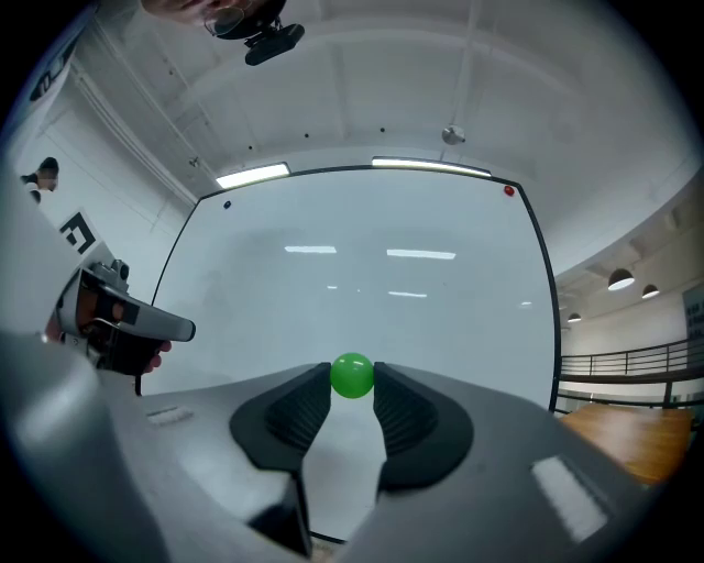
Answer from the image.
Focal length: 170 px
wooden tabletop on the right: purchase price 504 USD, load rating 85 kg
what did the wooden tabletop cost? It cost 504 USD.
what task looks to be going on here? Moving a green ball toward a whiteboard
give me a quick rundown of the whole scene A two-fingered gripper holds a shiny green ball in front of a big black-framed whiteboard, with another gray handheld device off to the left. The room has a high white ceiling, and there's a railing, hanging lamps and a wooden surface on the right. Part of a person's head with glasses shows at the top edge.
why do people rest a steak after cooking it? So it holds onto its juices
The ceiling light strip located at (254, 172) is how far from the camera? about 159.5 cm
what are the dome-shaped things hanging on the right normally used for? They're pendant lamps, used to light the room.
